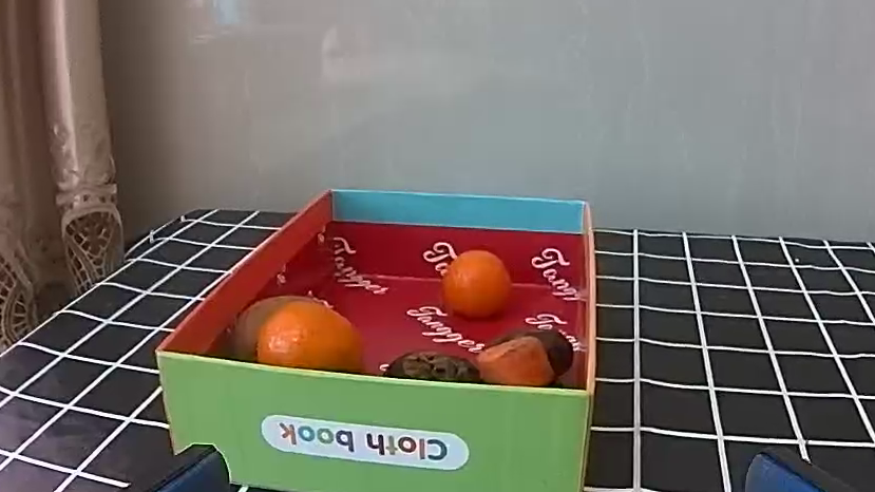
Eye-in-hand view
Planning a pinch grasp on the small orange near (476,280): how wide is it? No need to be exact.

4 centimetres

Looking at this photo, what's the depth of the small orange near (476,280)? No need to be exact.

45 centimetres

